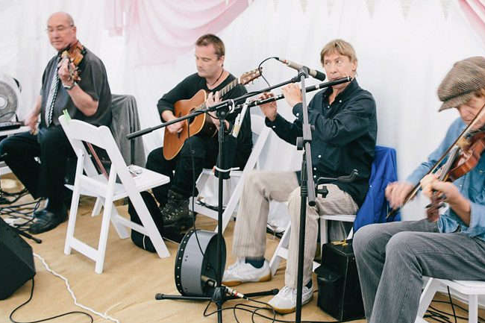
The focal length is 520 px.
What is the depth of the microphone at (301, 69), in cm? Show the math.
Edge pixels: (272, 57), (325, 78)
Real size across the line of sight ≈ 26.0 cm
Size in pixels = √((325 - 272)² + (78 - 57)²) = 57 px
Depth = focal length · real size / size in pixels = 520 · 26.0 / 57 = 237.2 cm
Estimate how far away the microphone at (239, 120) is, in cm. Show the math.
Edge pixels: (245, 103), (233, 136)
Real size across the line of sight ≈ 15.0 cm
Size in pixels = √((245 - 233)² + (136 - 103)²) = 35 px
Depth = focal length · real size / size in pixels = 520 · 15.0 / 35 = 222.9 cm
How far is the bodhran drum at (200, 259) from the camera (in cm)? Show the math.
Edge pixels: (200, 229), (200, 296)
Real size across the line of sight ≈ 34.9 cm
Size in pixels = 296 - 229 = 67 px
Depth = focal length · real size / size in pixels = 520 · 34.9 / 67 = 270.9 cm
